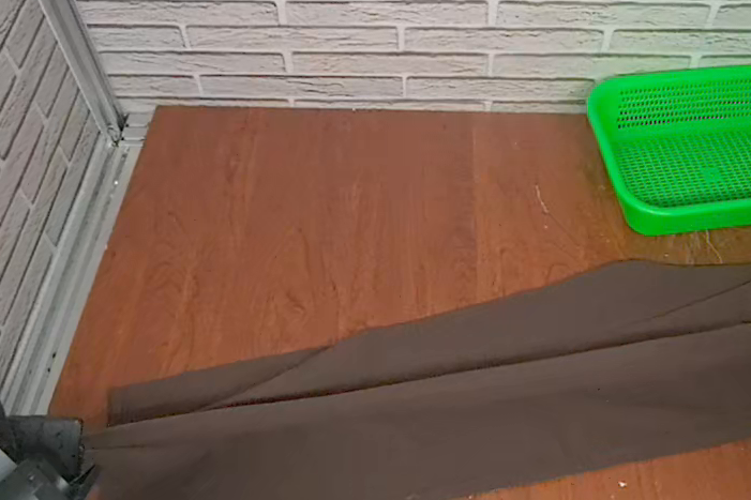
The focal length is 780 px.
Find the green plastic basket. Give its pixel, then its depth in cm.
(680, 149), 121.6 cm
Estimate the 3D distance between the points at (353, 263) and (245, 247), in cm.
15.4
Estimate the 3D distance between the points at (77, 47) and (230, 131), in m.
0.248
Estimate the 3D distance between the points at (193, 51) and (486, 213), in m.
0.513
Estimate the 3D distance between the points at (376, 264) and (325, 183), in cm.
17.2
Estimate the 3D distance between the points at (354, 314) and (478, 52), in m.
0.447
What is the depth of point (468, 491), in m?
0.869
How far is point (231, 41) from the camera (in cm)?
116.6
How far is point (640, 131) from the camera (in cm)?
121.2
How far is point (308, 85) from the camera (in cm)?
123.6
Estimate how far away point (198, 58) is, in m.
1.194
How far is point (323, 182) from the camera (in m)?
1.169
